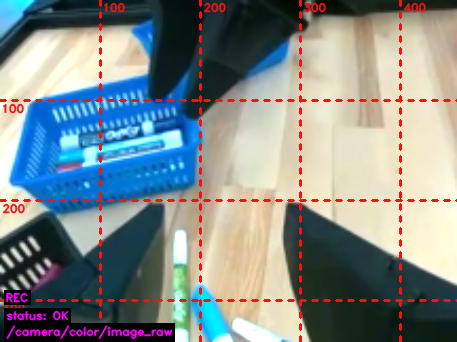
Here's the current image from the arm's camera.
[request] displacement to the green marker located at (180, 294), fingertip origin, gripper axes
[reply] 1.5 centimetres left, 13.2 centimetres down, 13.8 centimetres forward
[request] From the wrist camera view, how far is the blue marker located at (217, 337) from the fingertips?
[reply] 17.6 centimetres
